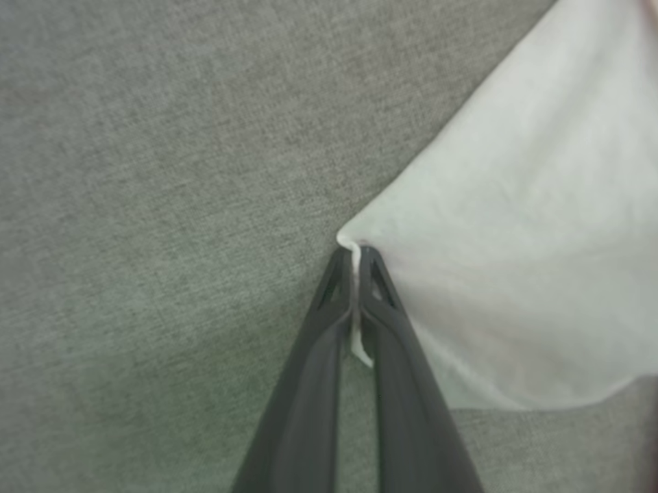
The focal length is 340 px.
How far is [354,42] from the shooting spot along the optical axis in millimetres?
77

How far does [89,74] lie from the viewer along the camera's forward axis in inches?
3.18

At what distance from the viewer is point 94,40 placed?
79mm

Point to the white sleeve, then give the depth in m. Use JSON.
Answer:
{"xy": [556, 274], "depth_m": 0.089}

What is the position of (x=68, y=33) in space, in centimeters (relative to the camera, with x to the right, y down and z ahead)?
(-6.4, -5.2, 7.9)

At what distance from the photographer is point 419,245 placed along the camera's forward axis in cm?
8.9

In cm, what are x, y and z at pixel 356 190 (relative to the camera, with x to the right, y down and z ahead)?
(0.7, -1.4, 8.3)

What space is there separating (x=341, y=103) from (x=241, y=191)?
0.03 meters

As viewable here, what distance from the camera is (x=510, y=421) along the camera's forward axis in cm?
9.6

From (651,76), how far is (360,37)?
0.245ft

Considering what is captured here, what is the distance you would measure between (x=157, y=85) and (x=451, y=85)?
0.234 feet

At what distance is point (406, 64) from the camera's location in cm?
7.8

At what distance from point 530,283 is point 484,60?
2.34 inches

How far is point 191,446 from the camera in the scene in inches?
3.86

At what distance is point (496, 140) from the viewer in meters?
0.08

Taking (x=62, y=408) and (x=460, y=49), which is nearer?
(x=460, y=49)
